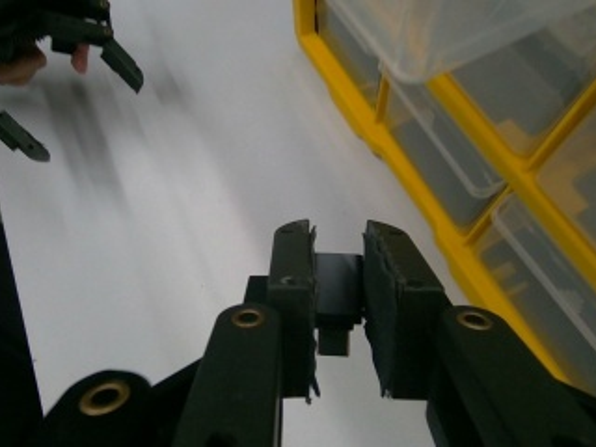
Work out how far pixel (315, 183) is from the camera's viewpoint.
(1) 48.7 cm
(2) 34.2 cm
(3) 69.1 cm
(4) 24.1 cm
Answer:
2
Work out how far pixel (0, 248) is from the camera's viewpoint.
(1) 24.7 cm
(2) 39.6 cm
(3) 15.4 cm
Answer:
2
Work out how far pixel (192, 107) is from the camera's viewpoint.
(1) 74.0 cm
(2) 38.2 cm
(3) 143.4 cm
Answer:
2
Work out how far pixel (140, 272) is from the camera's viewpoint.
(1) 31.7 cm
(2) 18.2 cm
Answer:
1
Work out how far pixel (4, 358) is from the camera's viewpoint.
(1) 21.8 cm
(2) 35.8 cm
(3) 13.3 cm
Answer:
2
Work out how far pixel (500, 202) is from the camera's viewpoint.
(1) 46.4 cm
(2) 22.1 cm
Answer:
2
